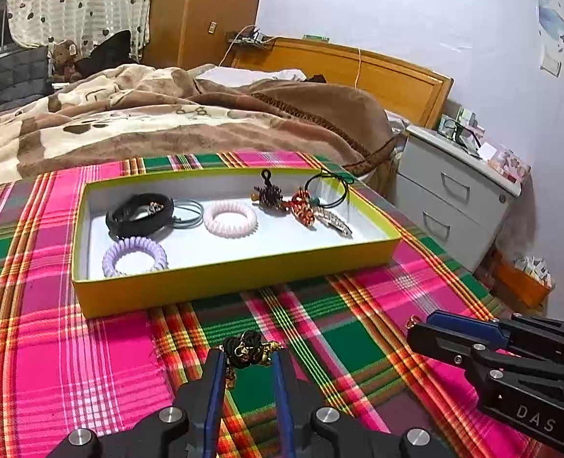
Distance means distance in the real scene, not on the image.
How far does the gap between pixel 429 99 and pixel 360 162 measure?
0.631m

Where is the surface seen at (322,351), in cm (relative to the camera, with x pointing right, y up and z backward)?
(2.9, -8.1, -18.6)

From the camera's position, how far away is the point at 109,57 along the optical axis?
70.38 inches

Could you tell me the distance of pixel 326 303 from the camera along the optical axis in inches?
8.83

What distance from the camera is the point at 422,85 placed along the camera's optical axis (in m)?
1.111

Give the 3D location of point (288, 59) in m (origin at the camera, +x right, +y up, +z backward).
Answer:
(0.066, 1.043, -1.613)

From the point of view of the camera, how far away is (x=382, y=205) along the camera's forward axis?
0.421 meters

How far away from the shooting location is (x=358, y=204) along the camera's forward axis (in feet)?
1.085

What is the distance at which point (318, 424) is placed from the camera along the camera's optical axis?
6.8cm

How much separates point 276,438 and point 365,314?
4.94 inches

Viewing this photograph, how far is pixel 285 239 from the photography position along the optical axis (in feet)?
0.927

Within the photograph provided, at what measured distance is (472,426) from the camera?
0.148 m

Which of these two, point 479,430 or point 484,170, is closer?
point 479,430

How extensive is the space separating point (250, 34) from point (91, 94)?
1204mm

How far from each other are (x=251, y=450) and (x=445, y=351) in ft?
0.384

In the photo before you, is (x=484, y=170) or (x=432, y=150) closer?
(x=484, y=170)

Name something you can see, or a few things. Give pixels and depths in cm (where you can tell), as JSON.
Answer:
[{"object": "yellow tray", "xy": [235, 275], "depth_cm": 20.1}, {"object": "black band", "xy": [140, 215]}, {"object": "pink coil tie", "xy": [231, 220]}, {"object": "brown blanket", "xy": [137, 120], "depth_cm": 74.3}, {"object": "purple coil hair tie", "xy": [135, 256]}]

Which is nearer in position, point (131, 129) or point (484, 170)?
point (131, 129)
